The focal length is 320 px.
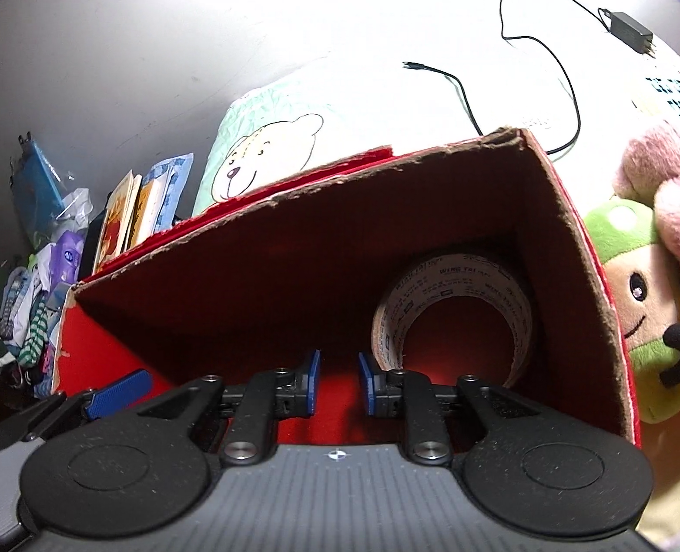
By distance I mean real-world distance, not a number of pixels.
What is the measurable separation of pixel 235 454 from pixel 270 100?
19.23 inches

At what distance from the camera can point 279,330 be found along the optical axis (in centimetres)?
24.8

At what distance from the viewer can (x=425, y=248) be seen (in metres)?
0.160

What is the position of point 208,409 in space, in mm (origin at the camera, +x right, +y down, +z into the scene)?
(-34, 34, 73)

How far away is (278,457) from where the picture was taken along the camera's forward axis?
5.4cm

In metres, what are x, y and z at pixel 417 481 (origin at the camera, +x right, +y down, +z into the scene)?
(0.014, 0.036, 0.048)

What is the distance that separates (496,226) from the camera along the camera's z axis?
14.3cm

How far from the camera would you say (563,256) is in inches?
3.40

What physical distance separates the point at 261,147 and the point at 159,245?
0.269m

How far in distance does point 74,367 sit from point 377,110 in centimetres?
37.7

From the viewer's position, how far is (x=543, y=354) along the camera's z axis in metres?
0.128

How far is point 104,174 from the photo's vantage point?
0.578 m

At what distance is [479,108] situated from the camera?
0.274m

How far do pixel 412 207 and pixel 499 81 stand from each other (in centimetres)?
28.1

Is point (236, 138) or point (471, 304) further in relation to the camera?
point (236, 138)

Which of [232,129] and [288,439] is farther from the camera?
[232,129]

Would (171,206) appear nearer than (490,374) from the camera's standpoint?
No
